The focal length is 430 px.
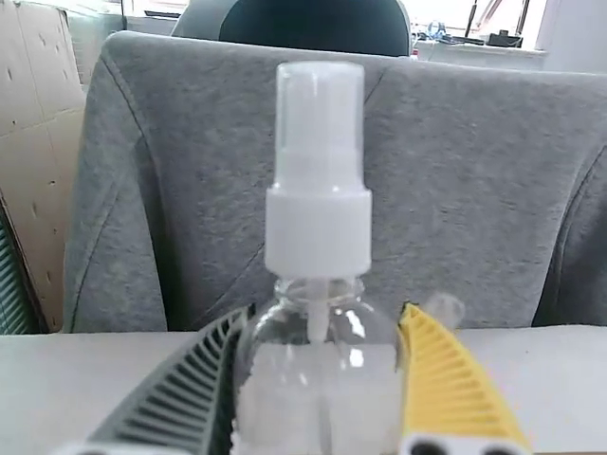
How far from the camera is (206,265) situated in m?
0.315

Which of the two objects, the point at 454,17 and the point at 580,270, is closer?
the point at 580,270

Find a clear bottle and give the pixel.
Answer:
(318, 374)

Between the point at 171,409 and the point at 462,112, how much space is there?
0.880 ft

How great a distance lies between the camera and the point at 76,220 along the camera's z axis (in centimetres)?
28.9

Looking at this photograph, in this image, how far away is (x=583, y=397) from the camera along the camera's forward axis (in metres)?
0.293

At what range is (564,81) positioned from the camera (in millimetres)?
297

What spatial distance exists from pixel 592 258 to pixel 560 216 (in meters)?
0.077

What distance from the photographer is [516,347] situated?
0.334 metres

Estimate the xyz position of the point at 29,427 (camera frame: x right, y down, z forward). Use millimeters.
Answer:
(-144, 111, 235)

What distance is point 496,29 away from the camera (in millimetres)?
2498

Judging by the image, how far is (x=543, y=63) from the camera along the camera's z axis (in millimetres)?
2430

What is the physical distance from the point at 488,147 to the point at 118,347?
29.2 centimetres

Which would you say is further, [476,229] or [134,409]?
[476,229]

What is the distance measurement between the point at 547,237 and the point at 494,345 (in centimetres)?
9.4

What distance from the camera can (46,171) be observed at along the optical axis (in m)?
0.944

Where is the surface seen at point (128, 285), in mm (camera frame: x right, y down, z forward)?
(-116, 43, 300)

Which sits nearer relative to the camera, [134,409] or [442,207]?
[134,409]
